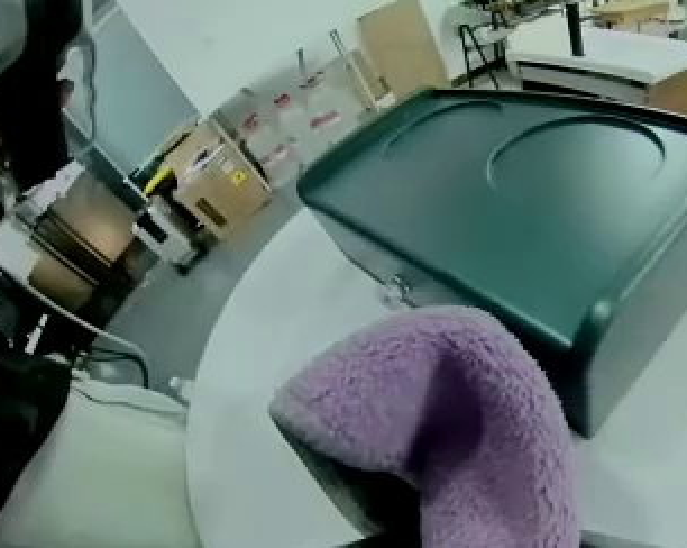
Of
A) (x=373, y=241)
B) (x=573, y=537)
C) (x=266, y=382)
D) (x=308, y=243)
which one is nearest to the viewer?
(x=573, y=537)

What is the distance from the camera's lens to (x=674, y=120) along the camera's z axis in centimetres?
10.9

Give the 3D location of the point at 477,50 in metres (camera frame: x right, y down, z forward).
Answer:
(1.051, -2.201, 2.976)

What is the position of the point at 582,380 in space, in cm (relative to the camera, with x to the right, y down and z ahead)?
(6.5, 2.8, 7.4)

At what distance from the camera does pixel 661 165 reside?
4.01 inches

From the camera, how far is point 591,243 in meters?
0.097

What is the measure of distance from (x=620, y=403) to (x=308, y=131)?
2.873m

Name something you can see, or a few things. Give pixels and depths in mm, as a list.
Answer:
- cloth (441,448): 76 mm
- box (533,212): 123 mm

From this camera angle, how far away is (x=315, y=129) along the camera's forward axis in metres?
2.719

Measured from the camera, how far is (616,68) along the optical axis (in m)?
0.713

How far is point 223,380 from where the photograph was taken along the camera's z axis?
0.312 metres

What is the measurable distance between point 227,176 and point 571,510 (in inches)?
110.19

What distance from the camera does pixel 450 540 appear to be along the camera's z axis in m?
0.063

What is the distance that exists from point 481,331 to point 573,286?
0.041 meters

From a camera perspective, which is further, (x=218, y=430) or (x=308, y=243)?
(x=308, y=243)

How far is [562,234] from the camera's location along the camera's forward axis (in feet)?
0.351

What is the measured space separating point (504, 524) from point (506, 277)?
8.0 cm

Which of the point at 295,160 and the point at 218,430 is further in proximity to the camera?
the point at 295,160
